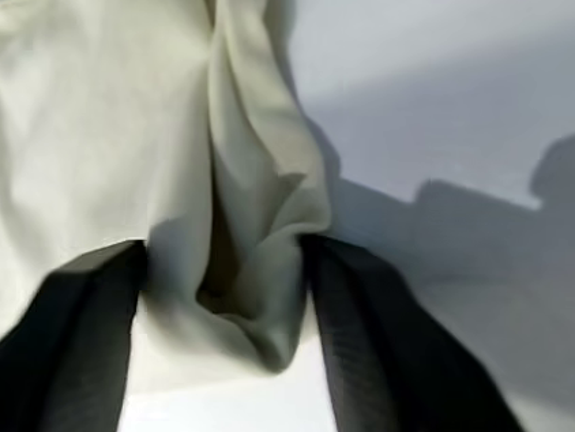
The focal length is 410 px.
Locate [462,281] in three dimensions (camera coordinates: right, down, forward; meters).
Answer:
(0.033, 0.012, 0.080)

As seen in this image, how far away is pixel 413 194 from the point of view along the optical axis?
0.086 meters

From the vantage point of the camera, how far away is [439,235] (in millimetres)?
83

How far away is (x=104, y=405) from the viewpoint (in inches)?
2.75

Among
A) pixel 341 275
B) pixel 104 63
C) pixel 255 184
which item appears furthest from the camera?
pixel 104 63

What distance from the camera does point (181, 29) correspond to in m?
0.112

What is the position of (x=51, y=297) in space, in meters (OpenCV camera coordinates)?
(-0.040, 0.014, 0.066)

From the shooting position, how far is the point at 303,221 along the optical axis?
91 millimetres

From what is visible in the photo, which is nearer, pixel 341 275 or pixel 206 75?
pixel 341 275

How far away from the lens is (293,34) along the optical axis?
10.2 cm

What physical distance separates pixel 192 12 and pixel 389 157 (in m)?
0.066

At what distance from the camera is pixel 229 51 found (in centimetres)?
10.1

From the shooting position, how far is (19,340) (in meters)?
0.059

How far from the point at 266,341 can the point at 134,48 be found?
3.74 inches

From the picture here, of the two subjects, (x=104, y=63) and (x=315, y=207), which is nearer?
(x=315, y=207)

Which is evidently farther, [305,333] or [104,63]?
[104,63]

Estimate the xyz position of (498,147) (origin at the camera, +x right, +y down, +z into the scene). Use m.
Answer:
(0.038, -0.012, 0.079)

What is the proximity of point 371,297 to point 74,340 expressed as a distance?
0.154ft

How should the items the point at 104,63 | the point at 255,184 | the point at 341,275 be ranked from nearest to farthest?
the point at 341,275 → the point at 255,184 → the point at 104,63

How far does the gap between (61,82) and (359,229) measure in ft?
0.461

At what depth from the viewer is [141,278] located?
0.287 ft

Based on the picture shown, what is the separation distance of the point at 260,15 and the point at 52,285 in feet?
0.253
